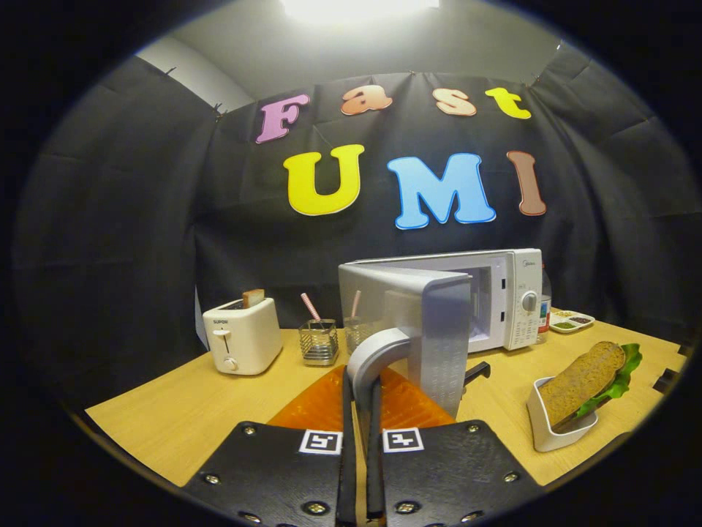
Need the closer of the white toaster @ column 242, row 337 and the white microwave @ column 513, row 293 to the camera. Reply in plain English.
In the depth comparison of the white toaster @ column 242, row 337 and the white microwave @ column 513, row 293, the closer one is the white microwave.
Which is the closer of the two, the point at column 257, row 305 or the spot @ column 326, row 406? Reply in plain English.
The nearer to the camera, of the point at column 257, row 305 and the spot @ column 326, row 406, is the spot @ column 326, row 406.
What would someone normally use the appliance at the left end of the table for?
It is a toaster, used for browning slices of bread.
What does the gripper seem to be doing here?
It seems to be opening or closing the microwave door by its handle.
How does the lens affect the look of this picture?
It gives a wide fisheye view with curved edges and dark corners.
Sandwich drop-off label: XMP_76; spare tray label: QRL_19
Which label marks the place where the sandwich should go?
XMP_76
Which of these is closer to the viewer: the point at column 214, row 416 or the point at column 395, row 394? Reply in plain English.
Depth-wise, of the point at column 214, row 416 and the point at column 395, row 394, the nearer is the point at column 395, row 394.
